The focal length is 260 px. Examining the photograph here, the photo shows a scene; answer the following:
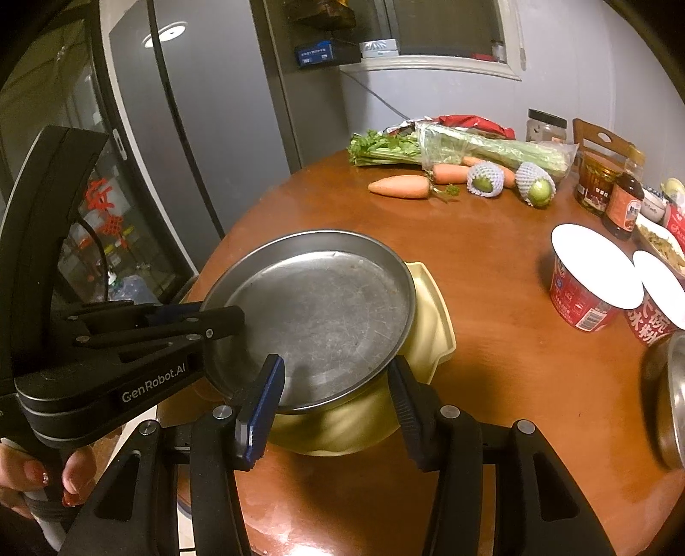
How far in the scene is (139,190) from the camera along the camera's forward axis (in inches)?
44.48

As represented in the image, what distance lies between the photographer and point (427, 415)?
0.243ft

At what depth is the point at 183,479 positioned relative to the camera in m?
0.124

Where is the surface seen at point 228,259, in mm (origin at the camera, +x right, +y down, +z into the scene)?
(-132, -40, 300)

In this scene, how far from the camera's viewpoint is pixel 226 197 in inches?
39.65

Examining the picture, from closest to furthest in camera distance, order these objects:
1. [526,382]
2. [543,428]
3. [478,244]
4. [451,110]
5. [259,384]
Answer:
[259,384] < [543,428] < [526,382] < [478,244] < [451,110]

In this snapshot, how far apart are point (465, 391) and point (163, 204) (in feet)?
5.251

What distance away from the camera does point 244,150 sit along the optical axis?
0.810m

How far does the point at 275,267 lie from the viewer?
20.5 centimetres

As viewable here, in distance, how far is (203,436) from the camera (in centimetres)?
6.0

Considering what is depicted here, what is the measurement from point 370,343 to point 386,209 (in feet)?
0.761

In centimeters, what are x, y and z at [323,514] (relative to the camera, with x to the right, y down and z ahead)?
(-0.8, 12.6, 11.0)

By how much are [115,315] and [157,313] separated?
0.095 ft

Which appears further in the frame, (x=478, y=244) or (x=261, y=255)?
(x=478, y=244)

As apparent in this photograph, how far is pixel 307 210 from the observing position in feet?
1.178

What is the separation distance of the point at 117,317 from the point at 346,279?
0.156 metres

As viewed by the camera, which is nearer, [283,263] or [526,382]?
[526,382]
